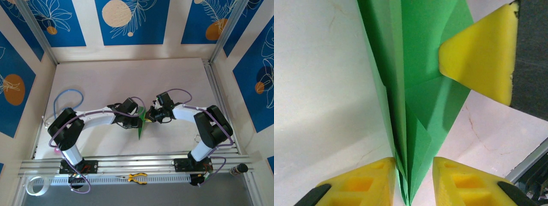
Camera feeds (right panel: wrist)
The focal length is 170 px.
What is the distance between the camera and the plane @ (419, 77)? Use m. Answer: 0.087 m
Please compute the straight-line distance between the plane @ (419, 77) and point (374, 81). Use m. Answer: 0.033 m
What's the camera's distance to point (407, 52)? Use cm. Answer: 8.4 cm
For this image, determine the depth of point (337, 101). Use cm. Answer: 9.8 cm
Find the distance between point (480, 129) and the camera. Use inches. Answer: 6.9 in
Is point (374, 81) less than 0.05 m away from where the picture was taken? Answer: No
